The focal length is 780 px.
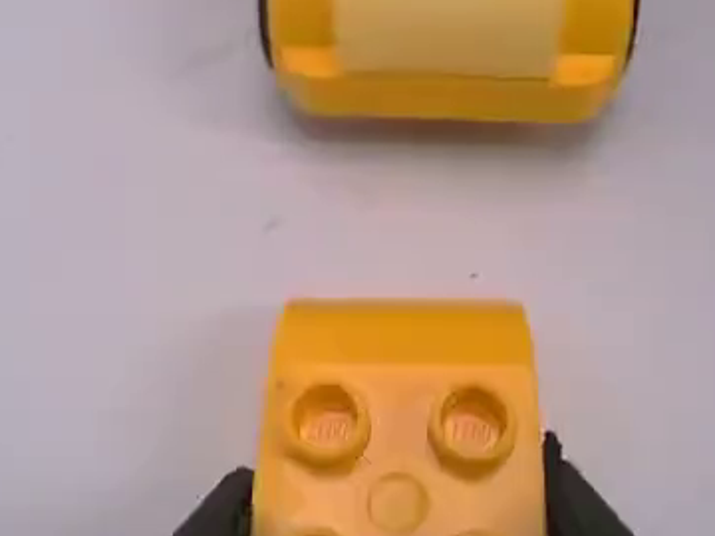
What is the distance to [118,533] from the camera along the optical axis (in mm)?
107

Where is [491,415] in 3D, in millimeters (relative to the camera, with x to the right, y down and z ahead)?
(15, 17, 88)

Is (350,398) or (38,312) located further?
(38,312)

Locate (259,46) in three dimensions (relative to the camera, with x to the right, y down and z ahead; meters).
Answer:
(-0.019, -0.043, 0.149)

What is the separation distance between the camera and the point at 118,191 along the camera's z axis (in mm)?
134

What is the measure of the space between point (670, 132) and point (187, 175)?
0.08 metres

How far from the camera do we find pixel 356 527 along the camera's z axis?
0.08 metres

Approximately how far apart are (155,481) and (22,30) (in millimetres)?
97

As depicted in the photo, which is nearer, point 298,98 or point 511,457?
point 511,457

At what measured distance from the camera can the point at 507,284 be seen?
0.12m

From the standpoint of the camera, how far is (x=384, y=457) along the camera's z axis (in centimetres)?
8.6

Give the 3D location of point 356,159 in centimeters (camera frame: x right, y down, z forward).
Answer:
(0.0, -1.9, 13.4)

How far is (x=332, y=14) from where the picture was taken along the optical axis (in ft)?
0.37

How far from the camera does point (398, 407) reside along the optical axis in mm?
88

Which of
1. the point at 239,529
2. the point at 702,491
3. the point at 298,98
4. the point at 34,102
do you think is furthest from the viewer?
the point at 34,102

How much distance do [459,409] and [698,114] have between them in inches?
3.12

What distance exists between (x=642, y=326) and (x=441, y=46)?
0.05 m

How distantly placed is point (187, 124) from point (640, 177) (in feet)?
0.26

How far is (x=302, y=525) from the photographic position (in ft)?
0.27

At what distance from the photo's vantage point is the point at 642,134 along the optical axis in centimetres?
13.2

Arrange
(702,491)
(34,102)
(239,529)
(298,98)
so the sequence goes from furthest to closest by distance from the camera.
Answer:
(34,102), (298,98), (702,491), (239,529)
